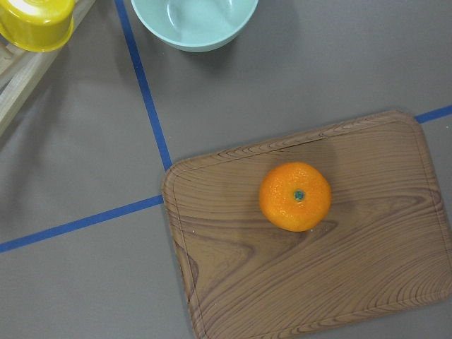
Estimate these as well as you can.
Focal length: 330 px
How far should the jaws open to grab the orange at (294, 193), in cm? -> Roughly 6.9 centimetres.
